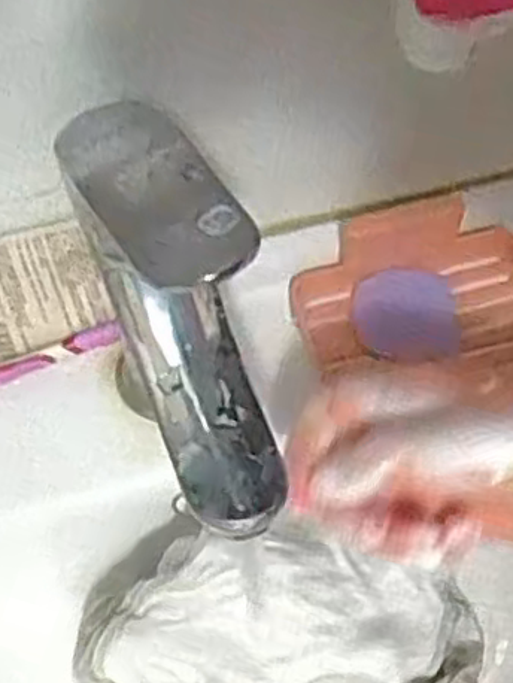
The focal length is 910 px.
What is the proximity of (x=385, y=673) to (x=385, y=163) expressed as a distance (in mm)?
257

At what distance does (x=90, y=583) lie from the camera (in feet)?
1.633

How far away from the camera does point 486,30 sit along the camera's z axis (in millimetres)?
289

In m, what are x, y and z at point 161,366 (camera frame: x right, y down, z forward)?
(-0.034, 0.010, 0.334)

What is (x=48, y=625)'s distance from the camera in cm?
48.9

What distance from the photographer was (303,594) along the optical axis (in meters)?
0.414

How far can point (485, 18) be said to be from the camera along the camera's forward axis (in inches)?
11.57

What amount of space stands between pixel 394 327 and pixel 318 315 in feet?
0.132

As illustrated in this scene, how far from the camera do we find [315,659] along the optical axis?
16.11 inches

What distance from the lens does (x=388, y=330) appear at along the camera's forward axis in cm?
48.1

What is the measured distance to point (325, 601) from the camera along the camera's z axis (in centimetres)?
41.8

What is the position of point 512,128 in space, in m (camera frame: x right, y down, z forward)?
(0.136, -0.111, 0.502)

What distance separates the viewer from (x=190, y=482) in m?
0.326

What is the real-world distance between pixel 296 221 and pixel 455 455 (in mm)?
206

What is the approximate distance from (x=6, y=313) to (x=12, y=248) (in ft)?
0.116

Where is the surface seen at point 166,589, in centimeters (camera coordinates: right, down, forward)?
(-4.2, 11.4, 41.0)
